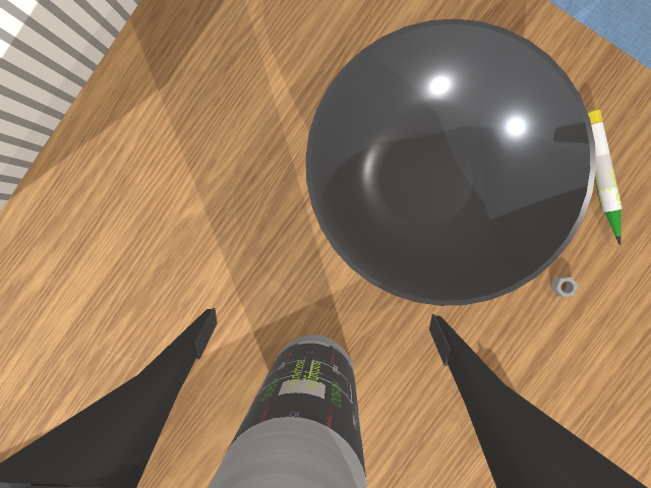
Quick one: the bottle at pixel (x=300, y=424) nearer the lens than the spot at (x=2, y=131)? yes
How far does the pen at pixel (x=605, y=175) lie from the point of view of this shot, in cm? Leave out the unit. 22.2
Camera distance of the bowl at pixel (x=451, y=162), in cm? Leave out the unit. 23.1
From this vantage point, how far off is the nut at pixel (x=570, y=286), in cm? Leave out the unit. 22.9
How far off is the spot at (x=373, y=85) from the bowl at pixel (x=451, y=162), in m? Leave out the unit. 0.075
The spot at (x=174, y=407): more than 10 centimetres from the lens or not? yes
